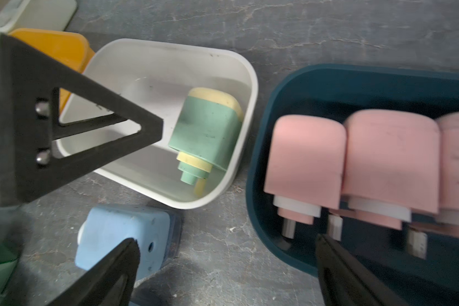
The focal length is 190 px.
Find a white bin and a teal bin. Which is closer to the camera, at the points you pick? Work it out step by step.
White bin: at (150, 71), depth ≈ 31.1 cm
Teal bin: at (445, 284), depth ≈ 16.0 cm
Compare the depths: 16.0 < 31.1
Answer: teal bin
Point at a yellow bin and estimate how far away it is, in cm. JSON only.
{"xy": [66, 46], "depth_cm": 33.1}
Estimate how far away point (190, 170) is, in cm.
17.4
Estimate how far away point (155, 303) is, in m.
0.213
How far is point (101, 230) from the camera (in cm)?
16.9
